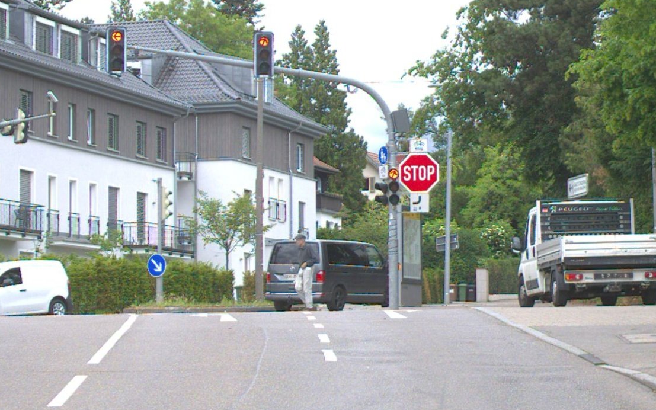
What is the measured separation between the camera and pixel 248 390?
57.6 feet

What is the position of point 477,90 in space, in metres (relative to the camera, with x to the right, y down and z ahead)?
(4.19, -3.17, 56.73)

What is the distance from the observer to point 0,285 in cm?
5733

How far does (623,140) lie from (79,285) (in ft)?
64.7

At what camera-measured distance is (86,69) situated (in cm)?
7980

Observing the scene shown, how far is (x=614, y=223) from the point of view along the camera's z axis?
138 ft

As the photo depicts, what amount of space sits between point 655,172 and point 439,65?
474 inches

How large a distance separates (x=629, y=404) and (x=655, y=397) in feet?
2.42

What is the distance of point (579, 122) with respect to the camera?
182 feet

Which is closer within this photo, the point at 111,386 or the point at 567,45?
the point at 111,386

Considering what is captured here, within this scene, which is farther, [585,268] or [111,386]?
[585,268]

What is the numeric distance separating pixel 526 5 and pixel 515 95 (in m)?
2.37

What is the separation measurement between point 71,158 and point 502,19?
88.5 feet

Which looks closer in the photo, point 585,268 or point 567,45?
point 585,268

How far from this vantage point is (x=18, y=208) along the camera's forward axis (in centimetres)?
7474

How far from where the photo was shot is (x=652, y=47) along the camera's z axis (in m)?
39.1

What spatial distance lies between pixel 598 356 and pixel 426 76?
35.3 meters

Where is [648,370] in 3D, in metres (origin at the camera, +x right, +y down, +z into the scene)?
(3.10, 1.59, 19.60)

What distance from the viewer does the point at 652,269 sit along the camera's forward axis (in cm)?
3918

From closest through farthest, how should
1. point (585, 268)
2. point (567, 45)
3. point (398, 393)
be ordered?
point (398, 393)
point (585, 268)
point (567, 45)

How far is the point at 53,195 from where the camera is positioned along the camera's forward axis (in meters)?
77.4

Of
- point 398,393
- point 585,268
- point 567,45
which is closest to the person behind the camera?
point 398,393

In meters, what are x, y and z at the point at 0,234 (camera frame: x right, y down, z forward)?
(-11.78, 1.07, 73.23)
